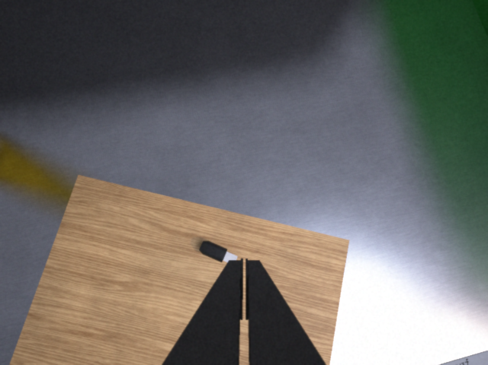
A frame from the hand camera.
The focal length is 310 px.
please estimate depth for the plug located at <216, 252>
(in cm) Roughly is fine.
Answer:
39 cm
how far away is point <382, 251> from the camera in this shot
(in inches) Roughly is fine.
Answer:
16 in
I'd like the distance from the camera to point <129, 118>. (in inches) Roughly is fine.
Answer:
17 in
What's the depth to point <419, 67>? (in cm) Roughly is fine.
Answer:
48 cm
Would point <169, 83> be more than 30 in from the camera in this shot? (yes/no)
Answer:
No
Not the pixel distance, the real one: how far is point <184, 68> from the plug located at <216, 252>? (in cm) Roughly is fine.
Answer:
26 cm
